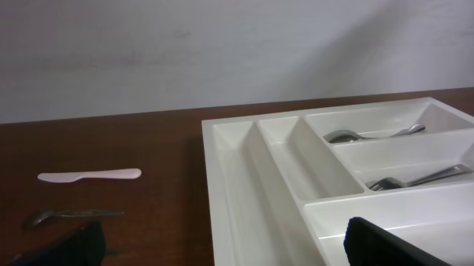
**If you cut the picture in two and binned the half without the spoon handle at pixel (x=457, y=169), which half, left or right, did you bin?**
left

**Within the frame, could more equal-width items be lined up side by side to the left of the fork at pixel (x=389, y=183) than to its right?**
yes

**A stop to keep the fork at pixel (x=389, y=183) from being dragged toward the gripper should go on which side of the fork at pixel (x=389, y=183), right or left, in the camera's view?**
left

